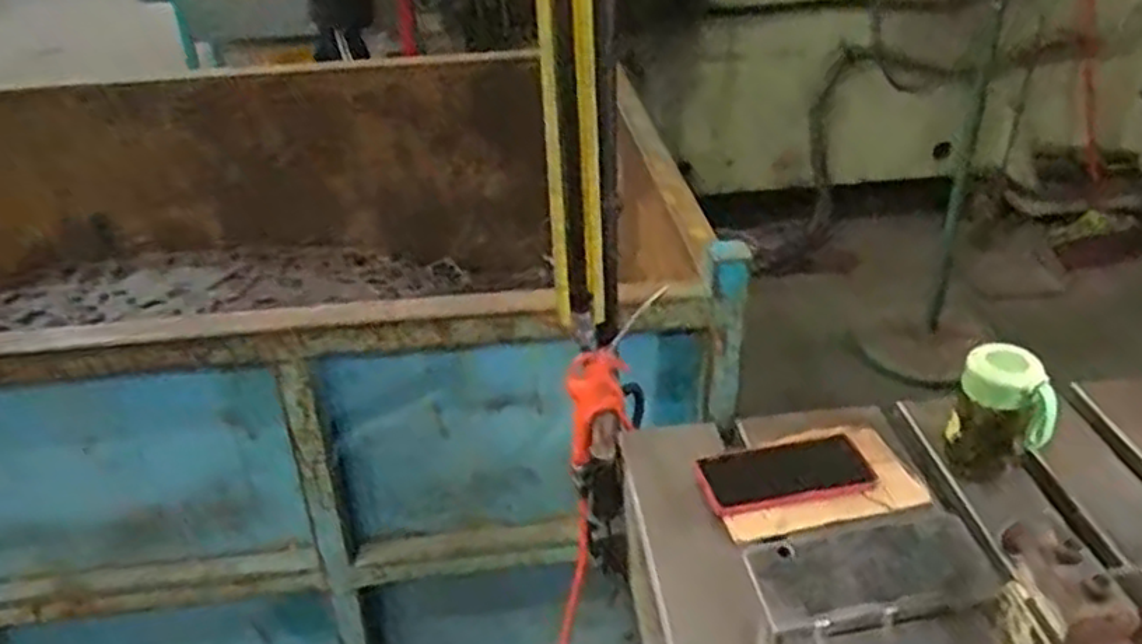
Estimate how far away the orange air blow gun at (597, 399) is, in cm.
100.2
